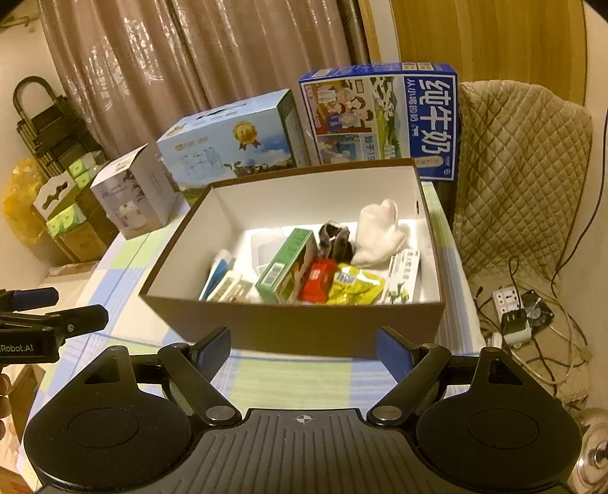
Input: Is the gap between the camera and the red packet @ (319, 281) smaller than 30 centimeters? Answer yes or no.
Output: no
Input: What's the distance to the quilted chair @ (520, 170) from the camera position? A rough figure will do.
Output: 47 centimeters
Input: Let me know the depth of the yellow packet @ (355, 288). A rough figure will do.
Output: 37 centimeters
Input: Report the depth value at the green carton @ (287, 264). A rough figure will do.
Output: 36 centimeters
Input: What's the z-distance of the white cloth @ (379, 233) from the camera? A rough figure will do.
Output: 37 centimeters
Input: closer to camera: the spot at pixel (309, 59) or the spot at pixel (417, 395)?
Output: the spot at pixel (417, 395)
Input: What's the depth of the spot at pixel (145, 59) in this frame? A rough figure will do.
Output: 104 centimeters
